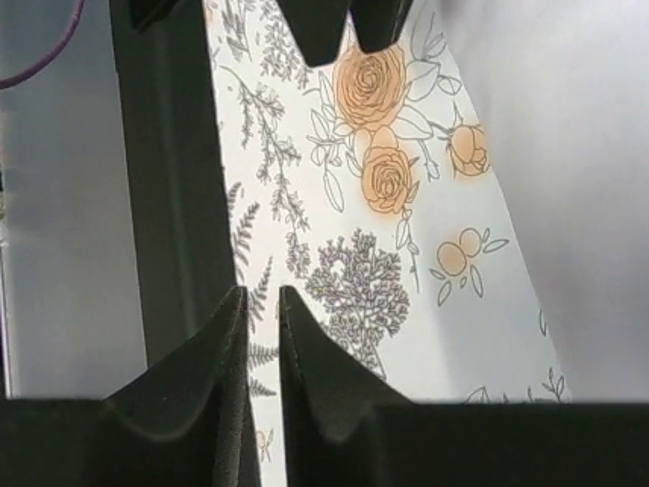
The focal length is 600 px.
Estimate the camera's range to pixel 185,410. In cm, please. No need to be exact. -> about 8 centimetres
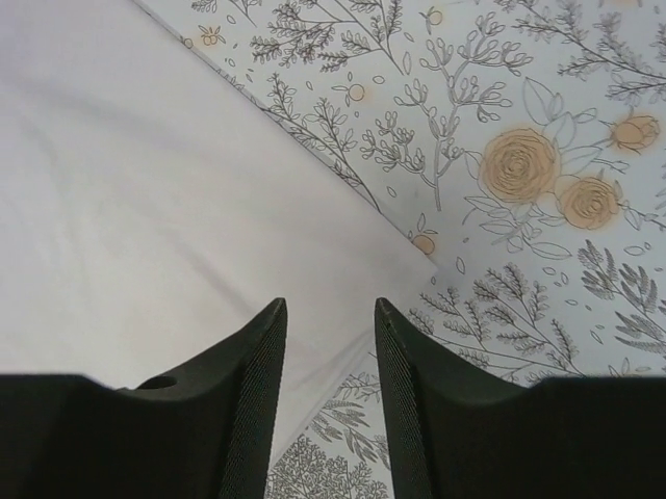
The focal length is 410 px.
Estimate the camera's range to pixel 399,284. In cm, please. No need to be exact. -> about 24 centimetres
